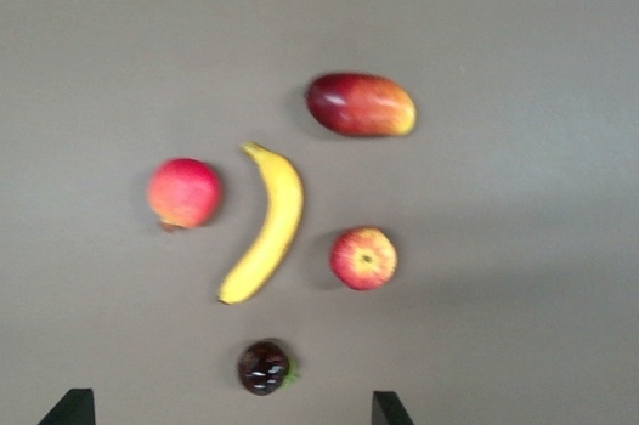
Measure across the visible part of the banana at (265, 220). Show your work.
Actual span ≈ 16.4 cm
Edge pixels: (253, 294), (276, 154)
Span in the image = sqrt((276 - 253)^2 + (294 - 154)^2) = 142 px
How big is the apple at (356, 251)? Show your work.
Actual span ≈ 7.0 cm
Edge pixels: (340, 235), (386, 281)
Span in the image = sqrt((386 - 340)^2 + (281 - 235)^2) = 65 px
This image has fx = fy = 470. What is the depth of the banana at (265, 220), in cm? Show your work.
Depth = focal length * actual span / span in the image = 470 * 16.4 / 142 = 54.3 cm
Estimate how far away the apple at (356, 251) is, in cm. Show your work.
Depth = focal length * actual span / span in the image = 470 * 7.0 / 65 = 50.6 cm
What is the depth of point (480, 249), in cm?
55.6
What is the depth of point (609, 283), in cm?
55.0
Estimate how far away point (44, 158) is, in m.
0.58
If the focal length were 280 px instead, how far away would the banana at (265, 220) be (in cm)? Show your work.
Depth = focal length * actual span / span in the image = 280 * 16.4 / 142 = 32.3 cm
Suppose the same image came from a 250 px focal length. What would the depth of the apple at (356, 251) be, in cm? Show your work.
Depth = focal length * actual span / span in the image = 250 * 7.0 / 65 = 26.9 cm
